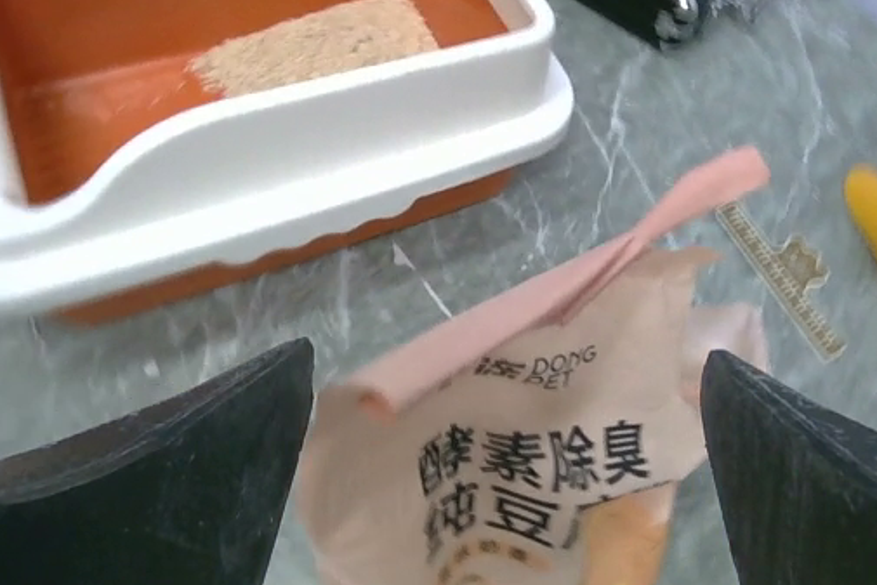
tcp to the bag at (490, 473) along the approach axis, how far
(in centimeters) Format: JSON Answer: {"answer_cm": 2.1}
